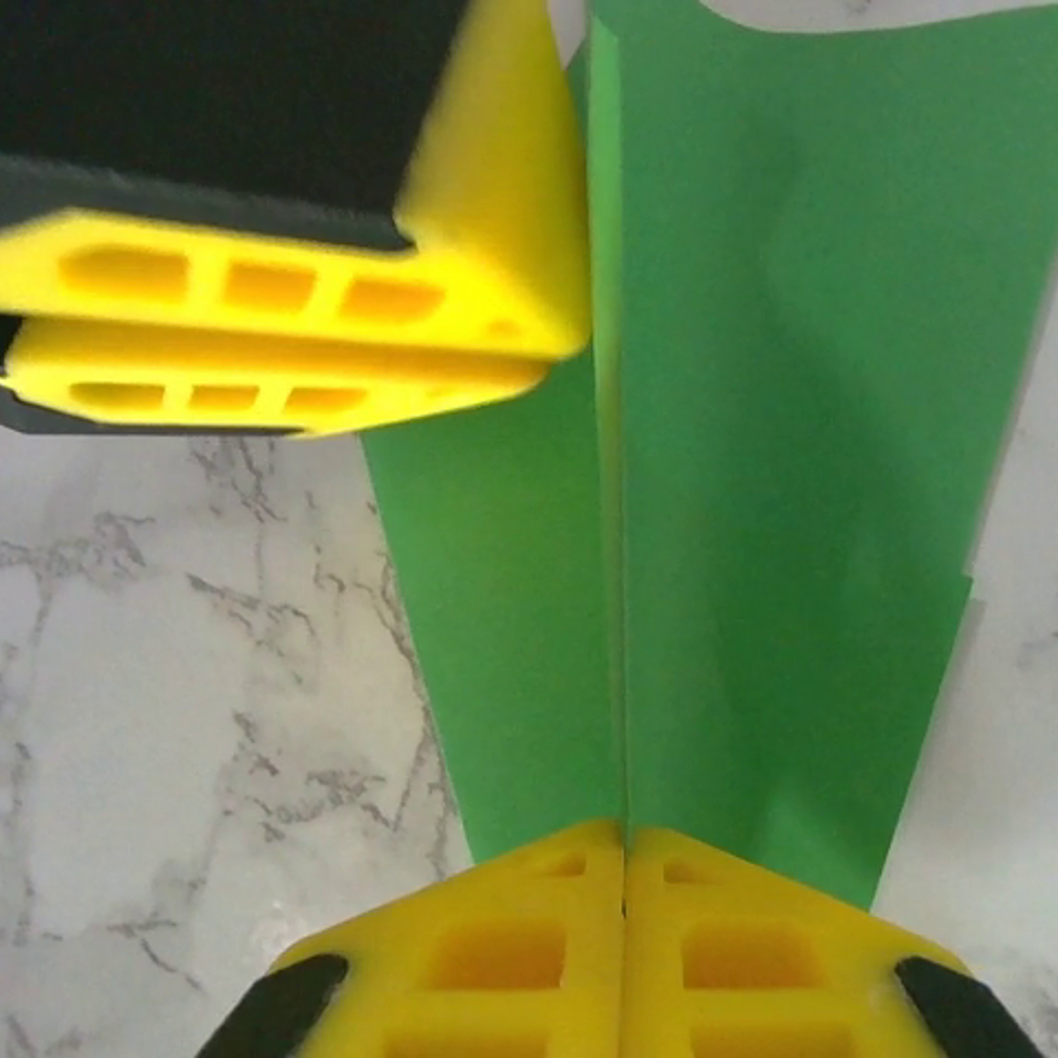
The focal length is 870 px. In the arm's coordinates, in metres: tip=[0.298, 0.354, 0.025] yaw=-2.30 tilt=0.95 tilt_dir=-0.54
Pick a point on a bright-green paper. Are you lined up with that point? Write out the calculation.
Bright-green paper: at (829, 214)
Where the gripper would land, going straight down: (650, 883)
Gap right in the image ≈ 0.031 m
Gap up in the image ≈ 0.092 m
Image right, in the arm's axes = (cos(yaw), sin(yaw)) = (cos(-2.30), sin(-2.30)) = (-0.666, -0.746)
Image up, in the arm's axes = (-sin(yaw), cos(yaw)) = (0.746, -0.666)
Move = gap right · image right + gap up · image up = 0.031 · (-0.666, -0.746) + 0.092 · (0.746, -0.666) = (0.048, -0.084) m
New position = tip + move = (0.298, 0.354) + (0.048, -0.084) = (0.346, 0.270) m
Distance to move = √(0.048² + (-0.084)²) = 0.097 m
Lined up (within 0.02 m)? 0.097 ≥ 0.02, so no
